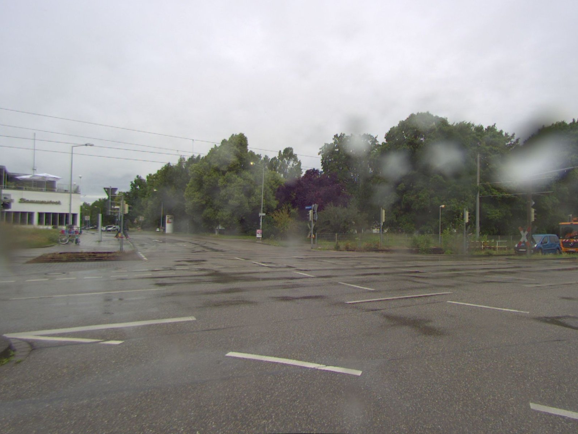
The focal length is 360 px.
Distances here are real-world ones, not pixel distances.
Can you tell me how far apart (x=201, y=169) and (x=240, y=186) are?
6.42 metres

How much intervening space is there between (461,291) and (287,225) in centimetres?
3423

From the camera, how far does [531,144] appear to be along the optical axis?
6324 cm

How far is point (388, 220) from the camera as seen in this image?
51266 millimetres

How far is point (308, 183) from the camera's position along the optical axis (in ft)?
158

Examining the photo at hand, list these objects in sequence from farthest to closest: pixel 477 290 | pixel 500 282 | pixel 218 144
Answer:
pixel 218 144, pixel 500 282, pixel 477 290

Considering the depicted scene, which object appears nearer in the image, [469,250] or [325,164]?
[469,250]

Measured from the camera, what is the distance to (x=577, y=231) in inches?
1203

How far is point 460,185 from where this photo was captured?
42.5 m

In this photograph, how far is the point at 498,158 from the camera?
48599mm

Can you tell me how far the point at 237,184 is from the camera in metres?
54.1

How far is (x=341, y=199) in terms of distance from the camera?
4617 cm

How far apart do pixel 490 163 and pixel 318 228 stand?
26.6 metres

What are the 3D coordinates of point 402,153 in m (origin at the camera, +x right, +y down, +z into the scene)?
(14.63, -7.88, 45.34)

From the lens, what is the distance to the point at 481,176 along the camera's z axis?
1967 inches

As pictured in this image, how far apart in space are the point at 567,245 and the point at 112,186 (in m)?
36.9

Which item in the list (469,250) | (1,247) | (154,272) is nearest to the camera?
(154,272)

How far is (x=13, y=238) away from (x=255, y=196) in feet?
114

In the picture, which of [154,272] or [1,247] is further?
[1,247]

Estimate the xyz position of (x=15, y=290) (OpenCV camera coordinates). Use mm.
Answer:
(-31235, 8126, 42203)

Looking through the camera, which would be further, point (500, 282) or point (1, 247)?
point (1, 247)

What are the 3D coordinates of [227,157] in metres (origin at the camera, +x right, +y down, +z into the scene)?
(-9.69, -8.98, 56.56)

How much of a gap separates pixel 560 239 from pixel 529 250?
11.5 metres
